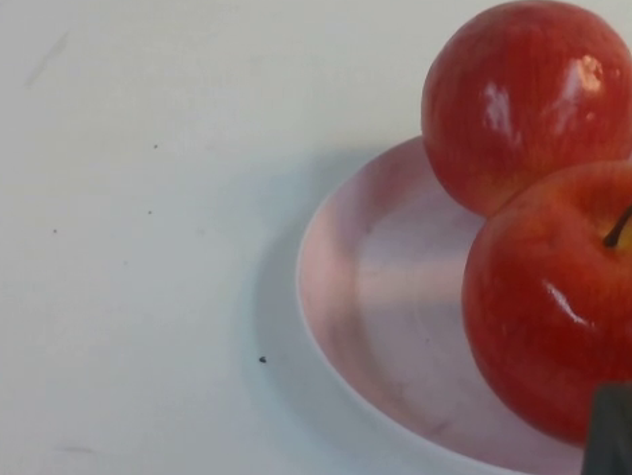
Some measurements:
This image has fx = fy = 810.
the point at [304, 125] z-depth (centimeters)	40.5
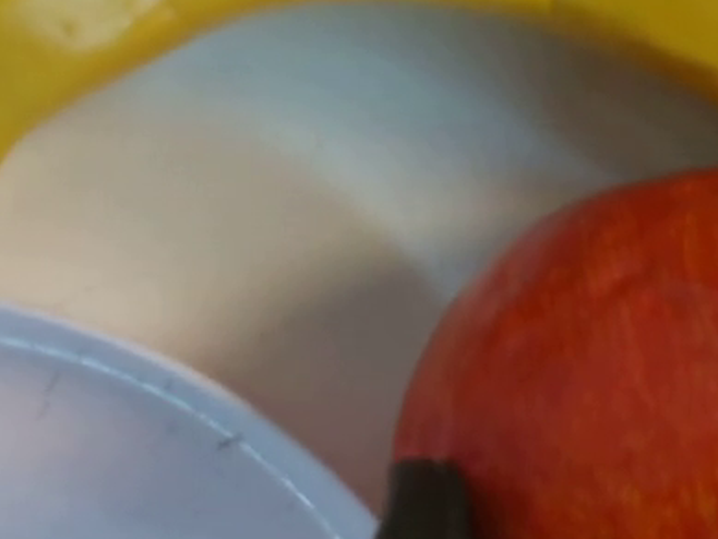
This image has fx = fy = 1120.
the point at [179, 525] z-depth (centimeters)	18.1
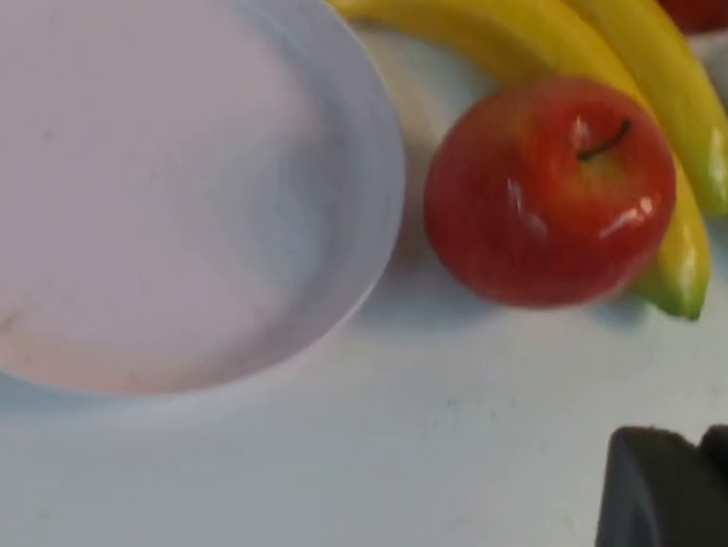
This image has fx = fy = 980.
the pink plate at [337, 280] z-depth (centimeters)	33.2
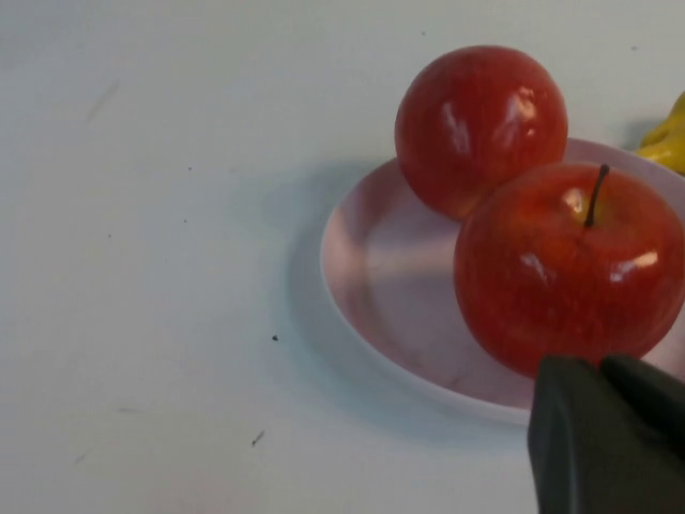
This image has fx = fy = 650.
the apples at [566, 262] z-depth (centimeters)	20.8
